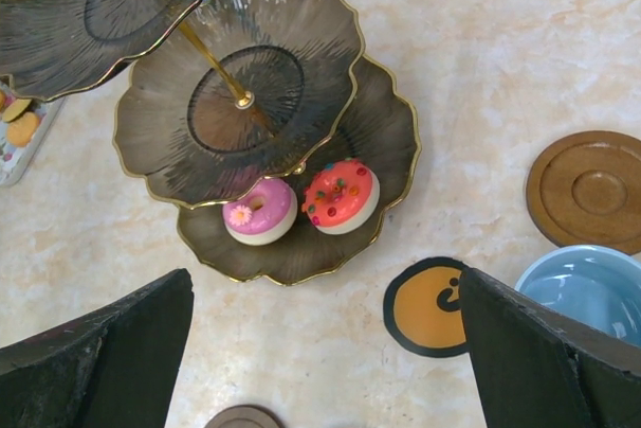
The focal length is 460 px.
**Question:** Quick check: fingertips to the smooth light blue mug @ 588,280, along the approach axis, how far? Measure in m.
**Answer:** approximately 0.094 metres

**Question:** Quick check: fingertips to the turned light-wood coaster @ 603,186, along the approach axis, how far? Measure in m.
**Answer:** approximately 0.174 metres

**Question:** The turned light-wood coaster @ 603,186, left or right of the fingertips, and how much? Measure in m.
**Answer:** 0.220 metres to the right

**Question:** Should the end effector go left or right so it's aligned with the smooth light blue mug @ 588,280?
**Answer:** right

